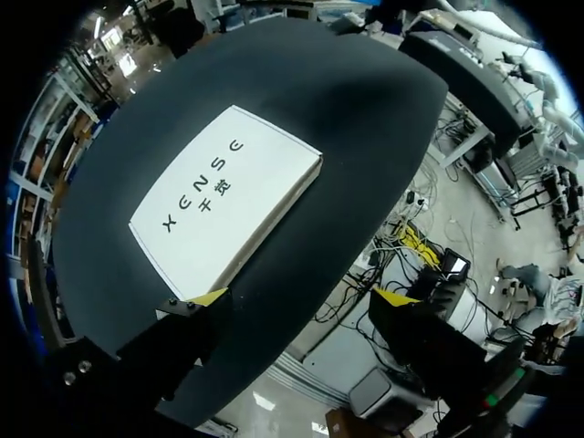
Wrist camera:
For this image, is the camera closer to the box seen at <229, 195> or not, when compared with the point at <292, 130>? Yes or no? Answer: yes
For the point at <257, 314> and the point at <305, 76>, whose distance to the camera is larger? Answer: the point at <305, 76>
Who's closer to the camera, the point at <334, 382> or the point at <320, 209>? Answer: the point at <320, 209>
